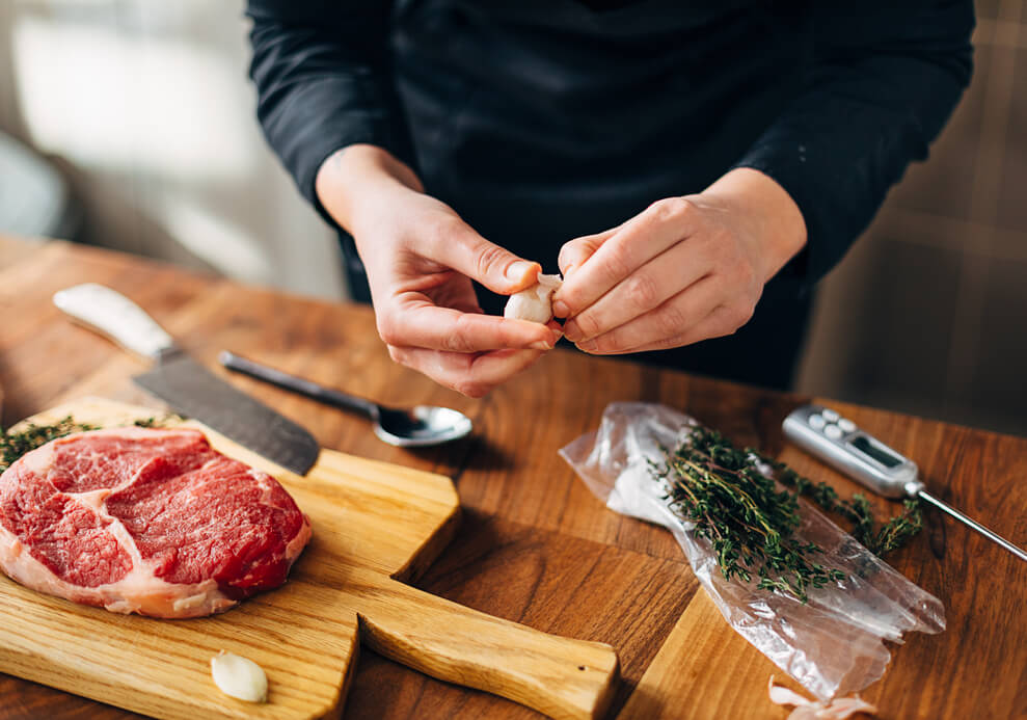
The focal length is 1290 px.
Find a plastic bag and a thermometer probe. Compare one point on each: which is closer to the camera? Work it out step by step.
Plastic bag: pixel (756, 614), depth ≈ 63.6 cm
Thermometer probe: pixel (870, 461), depth ≈ 71.7 cm
Compare the depths: 63.6 < 71.7
Closer to the camera: plastic bag
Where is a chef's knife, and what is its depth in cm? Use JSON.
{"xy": [190, 378], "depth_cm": 79.3}
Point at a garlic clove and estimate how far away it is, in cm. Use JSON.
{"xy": [534, 300], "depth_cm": 65.4}
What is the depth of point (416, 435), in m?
0.762
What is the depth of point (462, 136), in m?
0.866
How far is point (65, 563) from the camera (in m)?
0.629
